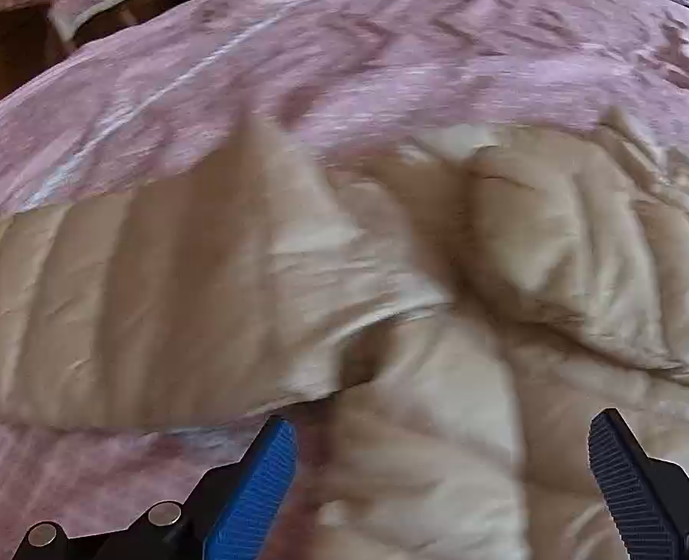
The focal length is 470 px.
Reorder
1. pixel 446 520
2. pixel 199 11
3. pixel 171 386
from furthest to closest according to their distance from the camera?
pixel 199 11
pixel 171 386
pixel 446 520

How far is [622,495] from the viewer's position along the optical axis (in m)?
0.078

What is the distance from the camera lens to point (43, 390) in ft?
0.582

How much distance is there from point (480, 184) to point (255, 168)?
0.353 feet

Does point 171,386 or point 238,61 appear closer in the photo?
point 171,386

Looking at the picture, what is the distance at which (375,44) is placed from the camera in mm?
482

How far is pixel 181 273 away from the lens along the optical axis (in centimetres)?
19.5

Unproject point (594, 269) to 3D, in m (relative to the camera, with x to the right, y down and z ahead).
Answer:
(0.111, -0.005, 0.188)

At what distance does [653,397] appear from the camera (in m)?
0.168

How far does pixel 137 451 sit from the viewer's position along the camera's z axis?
0.176 meters

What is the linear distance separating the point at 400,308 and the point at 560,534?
0.351 feet

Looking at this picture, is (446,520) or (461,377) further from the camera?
(461,377)

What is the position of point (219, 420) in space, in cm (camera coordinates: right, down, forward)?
(-4.7, 5.0, 16.2)

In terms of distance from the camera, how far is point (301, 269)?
17.9 centimetres

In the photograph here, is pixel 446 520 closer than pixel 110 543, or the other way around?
pixel 110 543

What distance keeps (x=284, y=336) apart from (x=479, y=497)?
9.0cm

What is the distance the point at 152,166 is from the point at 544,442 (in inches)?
11.68

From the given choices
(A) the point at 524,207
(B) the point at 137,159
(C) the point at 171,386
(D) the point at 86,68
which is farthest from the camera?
(D) the point at 86,68

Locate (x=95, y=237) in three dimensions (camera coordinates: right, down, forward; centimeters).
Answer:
(-14.3, -2.5, 23.9)

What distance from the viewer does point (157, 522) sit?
0.073 meters

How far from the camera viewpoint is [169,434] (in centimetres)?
18.4

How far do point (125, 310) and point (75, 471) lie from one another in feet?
0.245

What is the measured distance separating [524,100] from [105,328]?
0.378 m
